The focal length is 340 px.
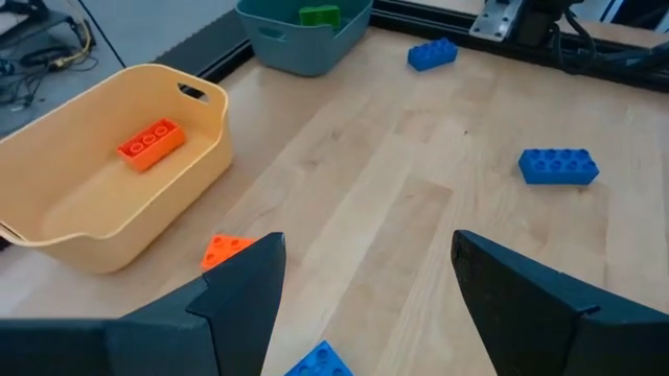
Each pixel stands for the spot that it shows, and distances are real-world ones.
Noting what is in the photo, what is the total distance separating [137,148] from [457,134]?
359 millimetres

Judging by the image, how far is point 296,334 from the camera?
0.843 ft

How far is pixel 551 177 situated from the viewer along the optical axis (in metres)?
0.336

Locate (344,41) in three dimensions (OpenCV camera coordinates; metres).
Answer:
(0.010, -0.210, 0.472)

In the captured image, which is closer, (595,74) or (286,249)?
(286,249)

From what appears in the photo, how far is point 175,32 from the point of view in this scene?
2.250 m

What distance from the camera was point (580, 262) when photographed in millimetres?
289

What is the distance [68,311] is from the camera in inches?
10.61

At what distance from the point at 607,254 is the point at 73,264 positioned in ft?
1.477

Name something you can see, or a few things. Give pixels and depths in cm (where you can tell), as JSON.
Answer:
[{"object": "orange tray", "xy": [63, 226], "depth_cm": 32.6}, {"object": "blue block", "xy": [318, 361]}, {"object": "orange-red block", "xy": [150, 145], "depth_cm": 36.5}]

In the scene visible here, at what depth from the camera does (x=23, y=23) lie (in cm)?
209.1

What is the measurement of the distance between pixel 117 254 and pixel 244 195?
12.1cm

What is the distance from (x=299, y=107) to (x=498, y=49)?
1.005 feet

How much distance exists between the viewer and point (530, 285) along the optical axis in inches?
2.69

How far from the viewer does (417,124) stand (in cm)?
40.7

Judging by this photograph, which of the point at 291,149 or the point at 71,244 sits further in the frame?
the point at 291,149

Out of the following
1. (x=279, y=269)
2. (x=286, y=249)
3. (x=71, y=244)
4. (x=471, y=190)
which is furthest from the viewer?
(x=471, y=190)

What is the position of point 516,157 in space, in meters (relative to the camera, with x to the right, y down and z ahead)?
(0.197, -0.037, 0.370)
